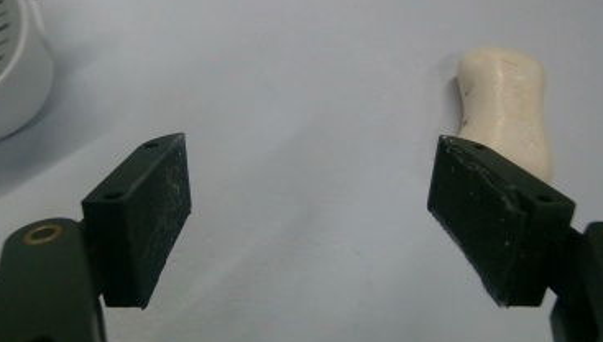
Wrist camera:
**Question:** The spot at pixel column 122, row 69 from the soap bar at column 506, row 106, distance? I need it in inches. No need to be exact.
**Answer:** 9 in

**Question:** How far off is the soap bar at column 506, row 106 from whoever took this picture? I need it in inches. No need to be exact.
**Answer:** 8 in

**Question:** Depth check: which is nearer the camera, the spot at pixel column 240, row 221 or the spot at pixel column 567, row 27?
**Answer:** The spot at pixel column 240, row 221

